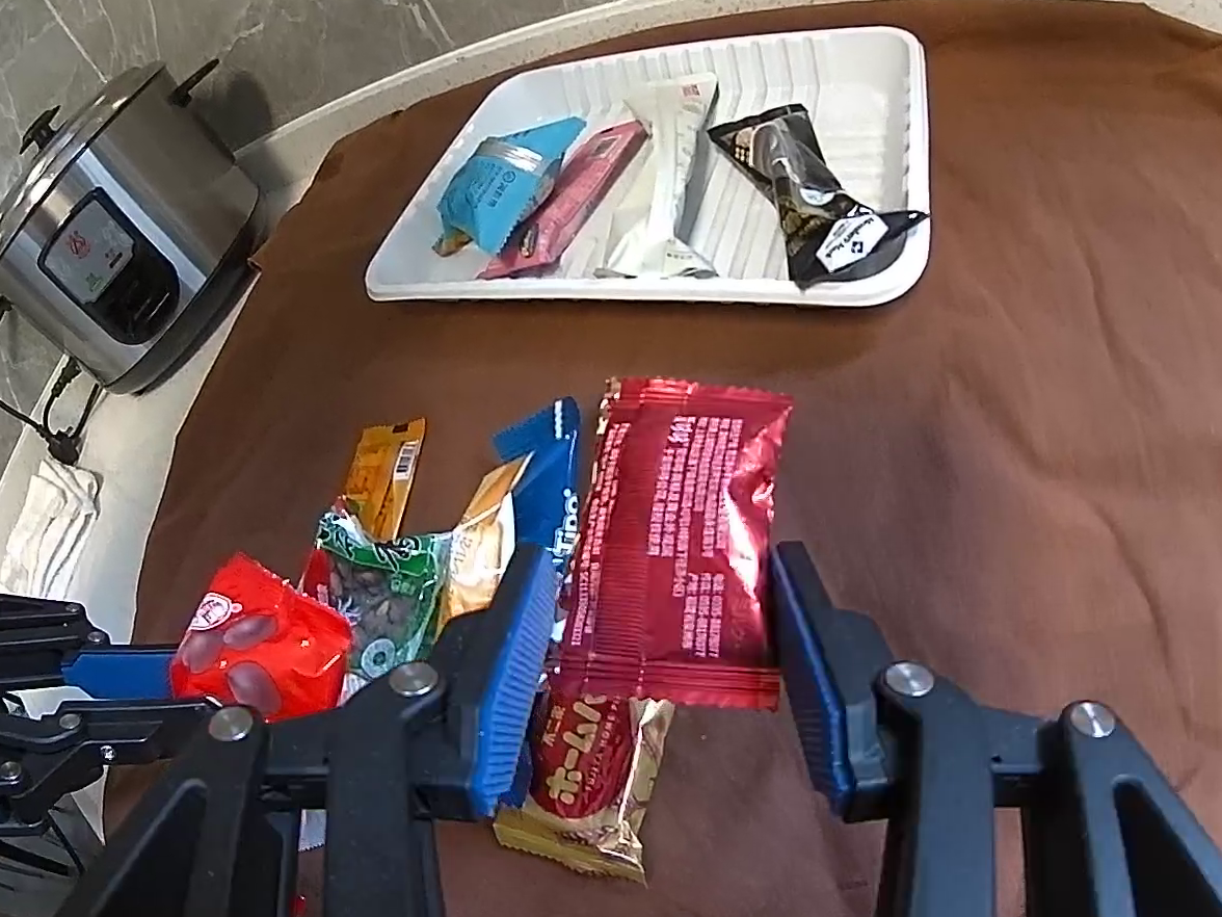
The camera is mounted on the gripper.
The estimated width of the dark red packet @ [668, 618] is 0.036 m.
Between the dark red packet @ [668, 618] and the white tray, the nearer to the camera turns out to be the dark red packet.
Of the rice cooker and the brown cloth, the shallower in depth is the brown cloth.
